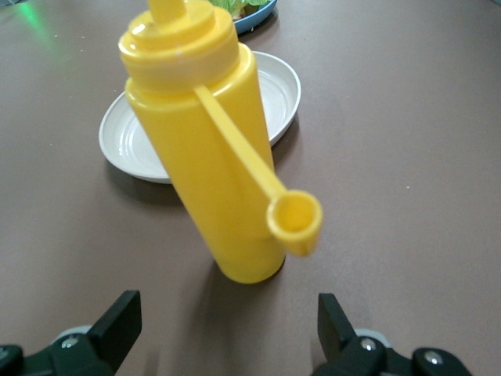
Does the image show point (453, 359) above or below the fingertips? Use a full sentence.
Point (453, 359) appears below the fingertips in the image.
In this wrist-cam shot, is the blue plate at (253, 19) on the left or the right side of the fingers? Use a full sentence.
To grasp the blue plate at (253, 19), the jaws have to slide right.
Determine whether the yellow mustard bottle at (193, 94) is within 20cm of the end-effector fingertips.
Yes
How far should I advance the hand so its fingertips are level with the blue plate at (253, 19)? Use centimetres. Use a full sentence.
To be level with the blue plate at (253, 19), the gripper must still advance 28cm.
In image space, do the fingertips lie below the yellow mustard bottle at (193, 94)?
Yes.
